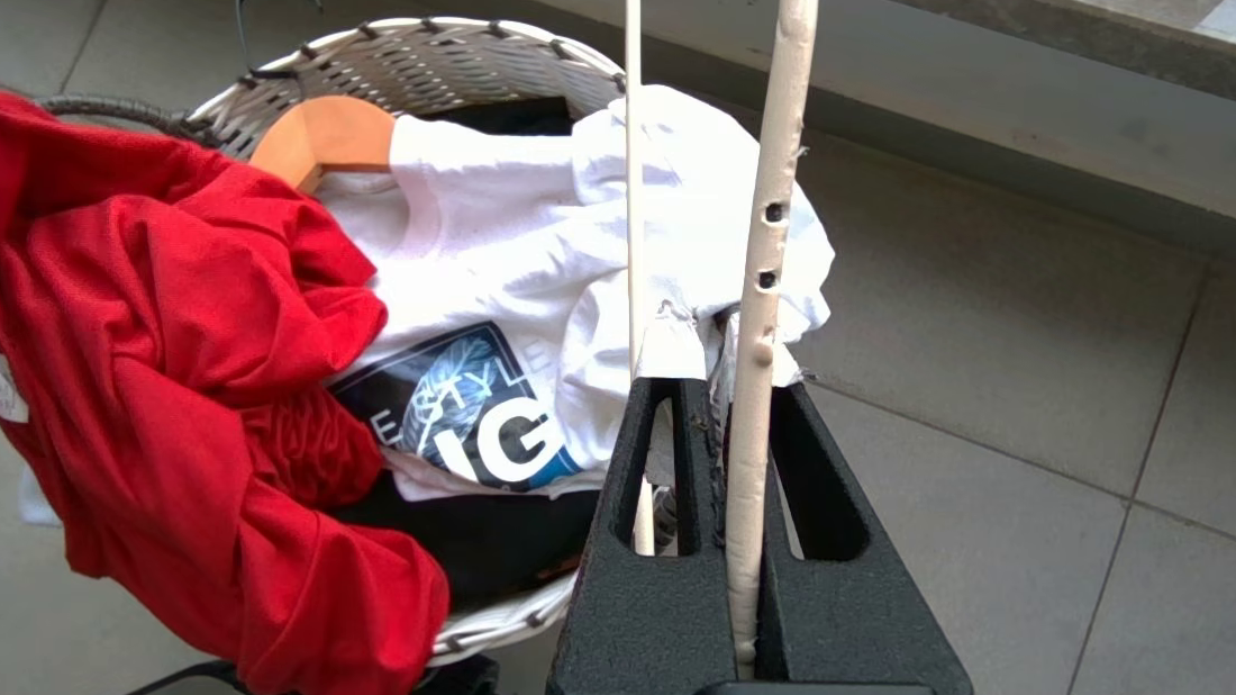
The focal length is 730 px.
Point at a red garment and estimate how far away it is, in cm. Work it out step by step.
Position in the image: (158, 278)
Endpoints: (6, 435), (367, 344)
Size in pixels = sqrt((367 - 6)**2 + (435 - 344)**2) = 372 px
True size ~ 17.0 cm
Depth = focal length * true size / size in pixels = 730 * 17.0 / 372 = 33.4 cm
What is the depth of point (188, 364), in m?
0.324
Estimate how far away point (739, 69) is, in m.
0.647
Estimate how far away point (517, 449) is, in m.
0.368
